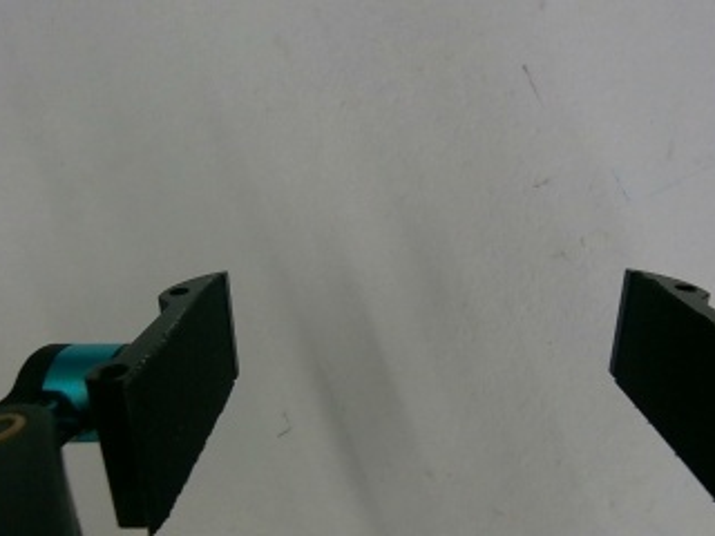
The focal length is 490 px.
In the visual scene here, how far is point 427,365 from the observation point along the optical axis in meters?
0.174

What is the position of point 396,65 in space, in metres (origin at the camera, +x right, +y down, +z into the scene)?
(0.015, -0.076, 0.183)

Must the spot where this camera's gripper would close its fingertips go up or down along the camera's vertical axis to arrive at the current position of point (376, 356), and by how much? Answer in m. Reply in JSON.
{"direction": "down", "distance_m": 0.025}

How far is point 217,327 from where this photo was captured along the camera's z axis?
0.097 m

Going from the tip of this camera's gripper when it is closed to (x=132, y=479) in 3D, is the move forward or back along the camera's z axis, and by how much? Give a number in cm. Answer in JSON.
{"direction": "back", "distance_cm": 4.6}

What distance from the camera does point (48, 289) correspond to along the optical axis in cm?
17.4

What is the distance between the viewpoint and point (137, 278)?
0.175 meters

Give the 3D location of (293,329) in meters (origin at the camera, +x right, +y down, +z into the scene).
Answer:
(-0.023, 0.022, 0.174)

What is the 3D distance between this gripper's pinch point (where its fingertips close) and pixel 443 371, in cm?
7.2

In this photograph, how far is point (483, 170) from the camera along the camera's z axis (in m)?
0.180

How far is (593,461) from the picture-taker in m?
0.172

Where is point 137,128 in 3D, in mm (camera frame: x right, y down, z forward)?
(-80, -51, 179)

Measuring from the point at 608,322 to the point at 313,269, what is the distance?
0.110m

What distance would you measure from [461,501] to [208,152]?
0.155m

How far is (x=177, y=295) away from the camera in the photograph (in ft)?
0.301

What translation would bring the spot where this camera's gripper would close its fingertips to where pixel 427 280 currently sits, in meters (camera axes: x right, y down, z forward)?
(0.013, -0.002, 0.065)

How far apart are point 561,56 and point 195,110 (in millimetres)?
141

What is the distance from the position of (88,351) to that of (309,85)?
134 mm

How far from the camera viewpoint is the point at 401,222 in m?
0.178

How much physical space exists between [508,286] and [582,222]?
0.038 metres

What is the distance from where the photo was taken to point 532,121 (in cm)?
18.2

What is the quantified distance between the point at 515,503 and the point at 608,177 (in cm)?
12.5
